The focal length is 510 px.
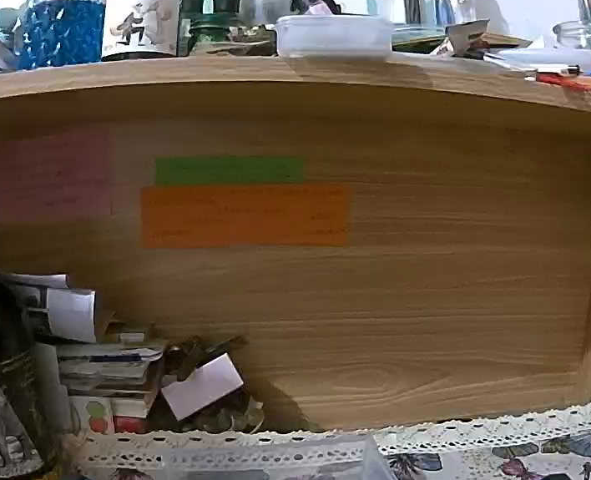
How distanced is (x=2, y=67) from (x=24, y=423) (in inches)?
10.04

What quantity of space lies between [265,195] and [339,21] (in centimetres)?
26.3

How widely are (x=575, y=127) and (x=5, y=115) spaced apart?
493 mm

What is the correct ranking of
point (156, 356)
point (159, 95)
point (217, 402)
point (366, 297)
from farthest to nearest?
point (366, 297), point (217, 402), point (156, 356), point (159, 95)

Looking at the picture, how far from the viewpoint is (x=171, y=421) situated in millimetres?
443

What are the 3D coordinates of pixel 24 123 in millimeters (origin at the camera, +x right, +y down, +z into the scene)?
(-246, -116, 420)

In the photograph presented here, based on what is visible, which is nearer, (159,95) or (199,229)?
(159,95)

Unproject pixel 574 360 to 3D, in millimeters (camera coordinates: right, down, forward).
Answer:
(360, 143, 580)

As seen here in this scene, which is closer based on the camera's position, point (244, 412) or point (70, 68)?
point (70, 68)

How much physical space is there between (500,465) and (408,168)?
0.315 m

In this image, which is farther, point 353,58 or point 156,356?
point 156,356

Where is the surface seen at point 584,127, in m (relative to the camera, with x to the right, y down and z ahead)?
(0.265, -0.116, 0.420)

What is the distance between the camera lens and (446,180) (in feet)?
1.744

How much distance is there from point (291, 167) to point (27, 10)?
0.967ft

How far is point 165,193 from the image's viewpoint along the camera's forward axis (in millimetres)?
500

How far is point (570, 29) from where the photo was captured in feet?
1.372

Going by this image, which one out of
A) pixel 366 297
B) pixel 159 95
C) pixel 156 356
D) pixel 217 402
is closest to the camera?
pixel 159 95

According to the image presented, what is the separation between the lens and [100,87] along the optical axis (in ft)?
0.922

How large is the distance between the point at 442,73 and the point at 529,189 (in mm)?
304

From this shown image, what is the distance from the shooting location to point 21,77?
268 millimetres

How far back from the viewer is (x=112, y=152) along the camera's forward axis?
0.487 metres

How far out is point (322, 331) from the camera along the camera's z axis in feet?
1.764

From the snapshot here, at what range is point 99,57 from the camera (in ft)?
1.033
